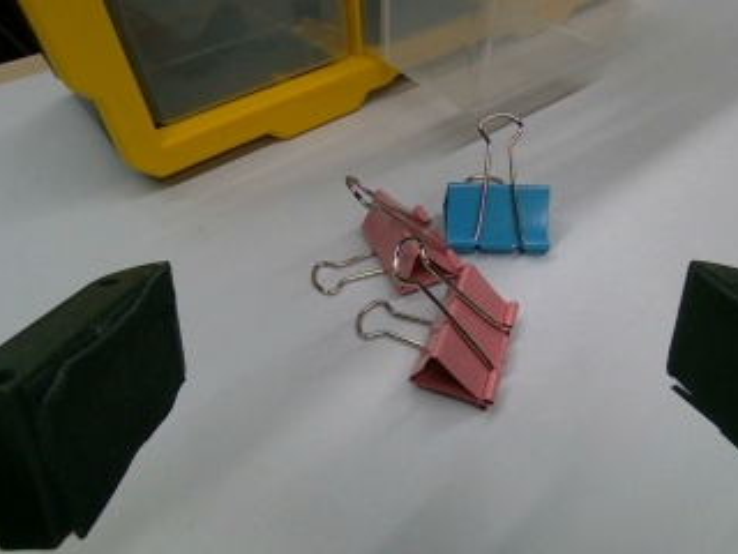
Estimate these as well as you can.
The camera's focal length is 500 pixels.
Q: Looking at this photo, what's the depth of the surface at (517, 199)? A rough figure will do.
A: 200 millimetres
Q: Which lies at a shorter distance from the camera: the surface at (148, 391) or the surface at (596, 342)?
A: the surface at (148, 391)
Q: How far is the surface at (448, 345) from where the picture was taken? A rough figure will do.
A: 155 millimetres
